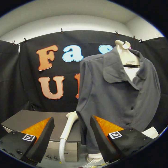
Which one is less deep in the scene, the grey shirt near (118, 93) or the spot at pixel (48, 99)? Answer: The grey shirt near (118, 93), it seems.
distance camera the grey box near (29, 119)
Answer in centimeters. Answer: Around 38.5 centimeters.
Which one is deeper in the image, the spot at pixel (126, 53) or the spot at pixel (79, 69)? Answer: I'd go with the spot at pixel (79, 69).
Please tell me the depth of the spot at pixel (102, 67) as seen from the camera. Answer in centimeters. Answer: Close to 28.8 centimeters.
